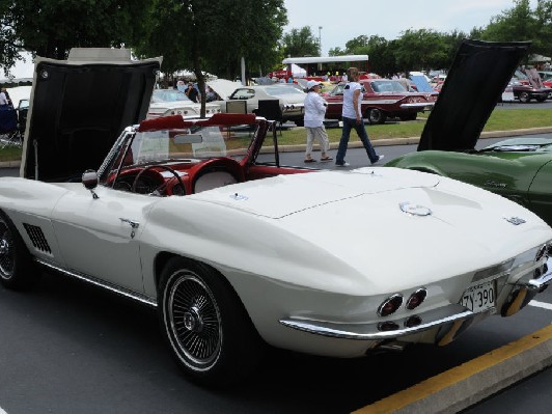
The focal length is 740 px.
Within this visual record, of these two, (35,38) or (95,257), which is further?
(35,38)

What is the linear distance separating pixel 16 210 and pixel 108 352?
1533 mm

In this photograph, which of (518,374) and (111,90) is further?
(111,90)

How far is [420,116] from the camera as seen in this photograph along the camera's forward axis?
2779 cm

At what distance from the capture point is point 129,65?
6.87 m

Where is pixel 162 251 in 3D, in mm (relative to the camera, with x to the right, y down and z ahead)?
(-609, 239, 3956)

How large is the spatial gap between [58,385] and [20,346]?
77 centimetres

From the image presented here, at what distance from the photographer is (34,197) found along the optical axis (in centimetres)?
529

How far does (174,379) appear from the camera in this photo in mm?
4053

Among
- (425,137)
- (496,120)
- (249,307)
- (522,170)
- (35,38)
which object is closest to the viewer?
(249,307)

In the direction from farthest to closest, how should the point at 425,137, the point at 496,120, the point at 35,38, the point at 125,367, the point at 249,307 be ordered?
the point at 496,120
the point at 35,38
the point at 425,137
the point at 125,367
the point at 249,307

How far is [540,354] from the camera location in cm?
408

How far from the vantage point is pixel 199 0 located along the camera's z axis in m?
20.4

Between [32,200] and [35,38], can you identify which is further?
[35,38]

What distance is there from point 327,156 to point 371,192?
11442 mm

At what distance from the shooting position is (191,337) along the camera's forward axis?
3930 mm

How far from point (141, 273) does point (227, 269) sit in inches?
33.5

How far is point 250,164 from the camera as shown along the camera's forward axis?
537 centimetres

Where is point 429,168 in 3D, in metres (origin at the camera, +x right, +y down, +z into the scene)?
(1.41, -0.35, 6.84)

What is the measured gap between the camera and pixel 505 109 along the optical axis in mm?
29688

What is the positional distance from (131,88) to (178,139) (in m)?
2.26

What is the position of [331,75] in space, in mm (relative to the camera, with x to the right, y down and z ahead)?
(4538, -10780, 60687)

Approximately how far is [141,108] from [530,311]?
4072mm
